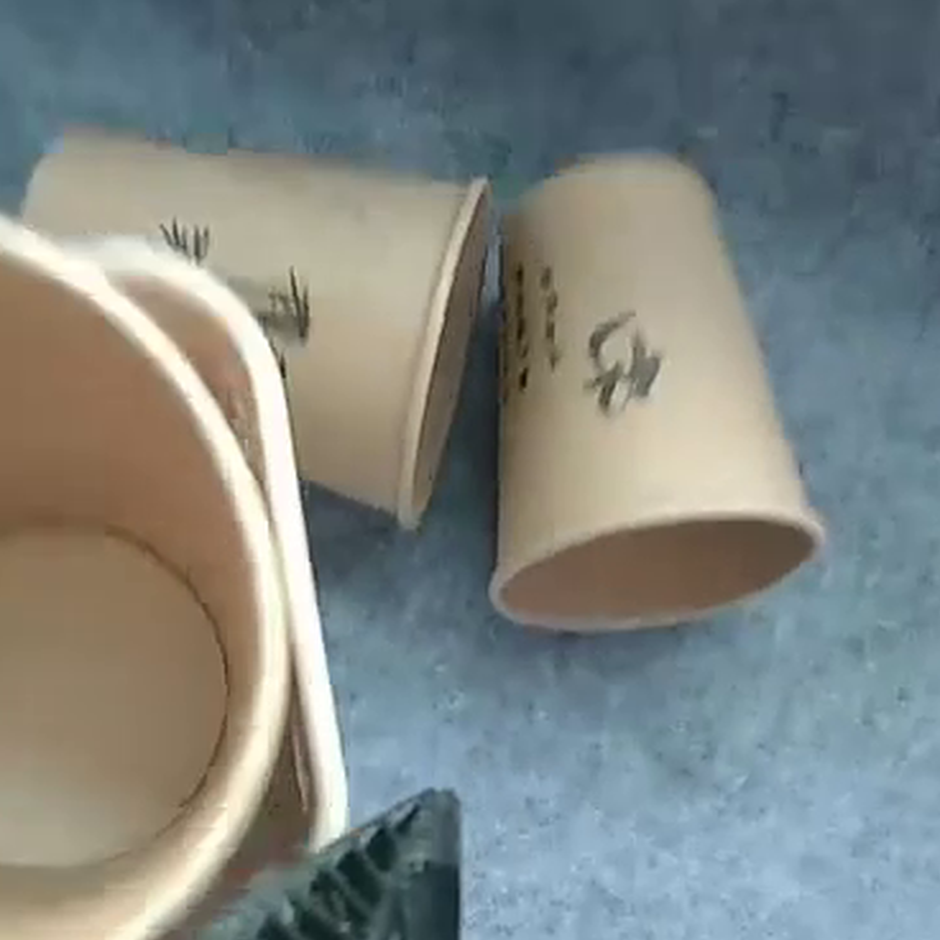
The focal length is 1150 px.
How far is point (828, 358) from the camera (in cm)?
32.5
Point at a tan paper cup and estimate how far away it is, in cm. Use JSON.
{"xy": [652, 489], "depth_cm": 22.7}
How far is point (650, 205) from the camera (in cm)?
26.1
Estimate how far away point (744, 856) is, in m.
0.29
